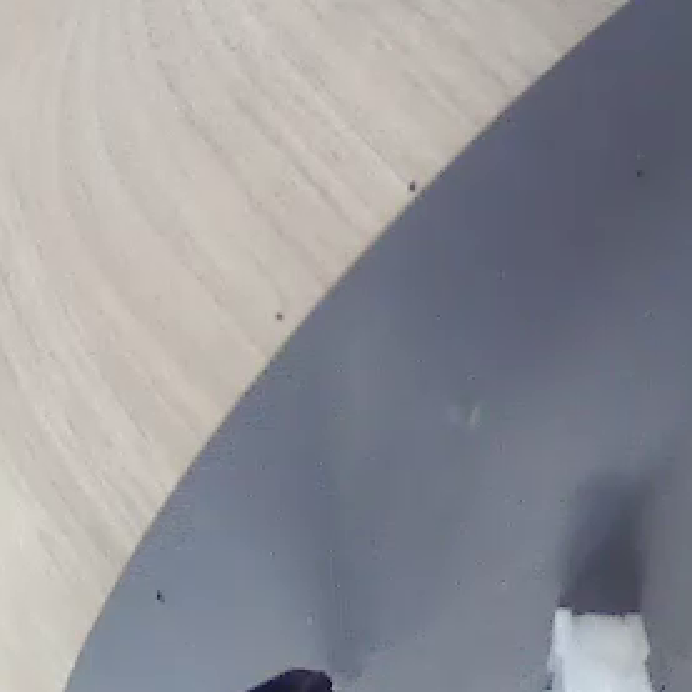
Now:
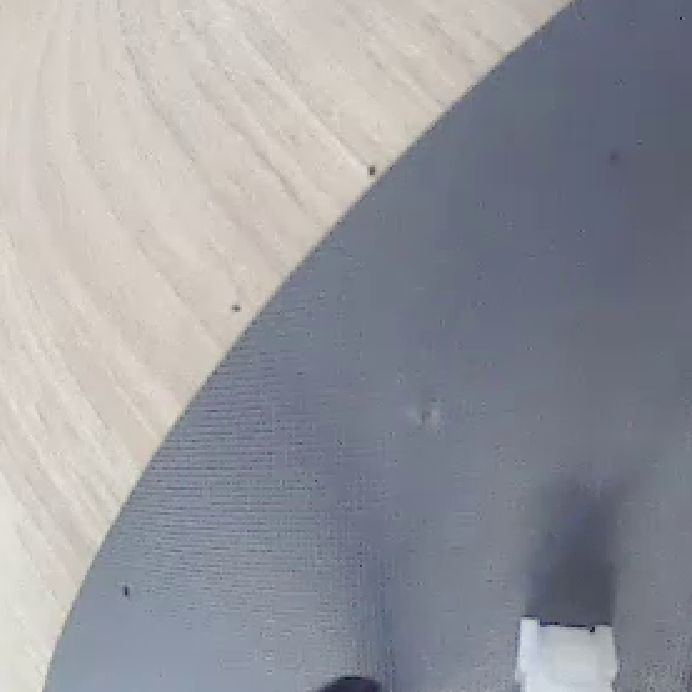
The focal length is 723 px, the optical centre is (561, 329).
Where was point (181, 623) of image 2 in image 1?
[215, 625]
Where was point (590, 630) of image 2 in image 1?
[621, 618]
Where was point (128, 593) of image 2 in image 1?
[162, 597]
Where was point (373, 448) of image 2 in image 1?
[415, 448]
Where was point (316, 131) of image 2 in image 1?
[355, 147]
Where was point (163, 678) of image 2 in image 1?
[193, 681]
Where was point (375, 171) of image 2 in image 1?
[415, 187]
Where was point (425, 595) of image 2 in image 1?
[464, 588]
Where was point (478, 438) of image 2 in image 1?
[516, 437]
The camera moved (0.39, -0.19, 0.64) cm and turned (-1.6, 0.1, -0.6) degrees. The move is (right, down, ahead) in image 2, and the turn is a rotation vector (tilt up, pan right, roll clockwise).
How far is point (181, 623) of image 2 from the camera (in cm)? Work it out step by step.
In image 1: (215, 625)
Lens distortion: too large to triangulate
Depth by eye ≈ 8.3 cm
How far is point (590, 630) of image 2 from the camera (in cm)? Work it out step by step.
In image 1: (621, 618)
Lens distortion: too large to triangulate
Depth by eye ≈ 8.1 cm
